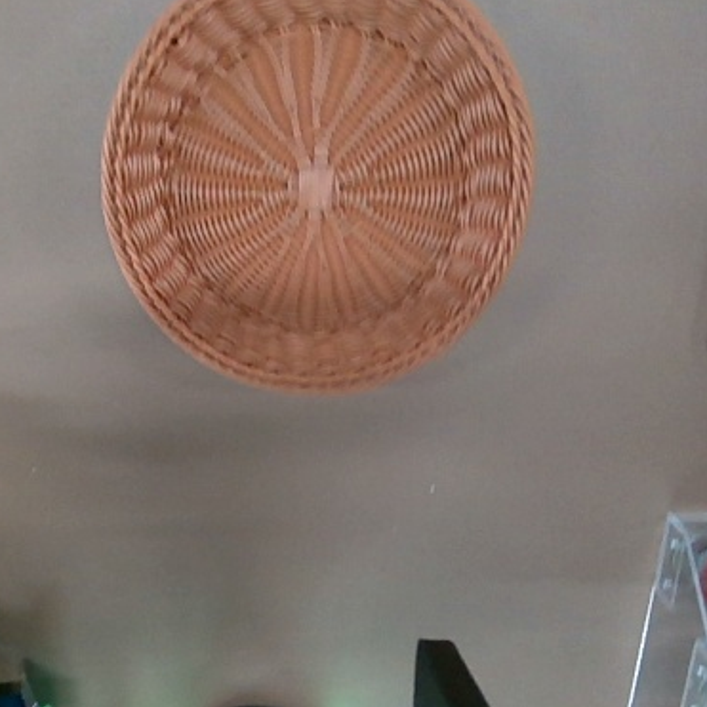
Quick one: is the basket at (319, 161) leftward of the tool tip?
No
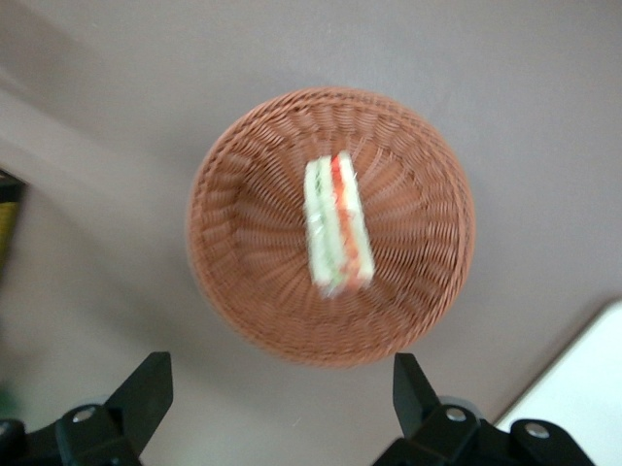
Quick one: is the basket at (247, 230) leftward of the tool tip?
Yes
